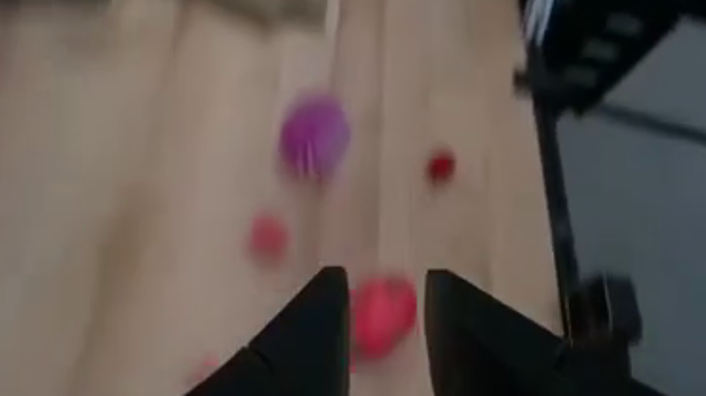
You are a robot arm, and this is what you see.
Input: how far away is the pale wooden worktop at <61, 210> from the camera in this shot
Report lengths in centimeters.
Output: 41.4 cm
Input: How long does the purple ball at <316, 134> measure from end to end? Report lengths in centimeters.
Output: 7.3 cm
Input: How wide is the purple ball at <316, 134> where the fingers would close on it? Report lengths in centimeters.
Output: 5.0 cm
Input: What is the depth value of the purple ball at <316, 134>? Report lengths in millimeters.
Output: 451 mm
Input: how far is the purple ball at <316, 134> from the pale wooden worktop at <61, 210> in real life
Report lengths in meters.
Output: 0.183 m
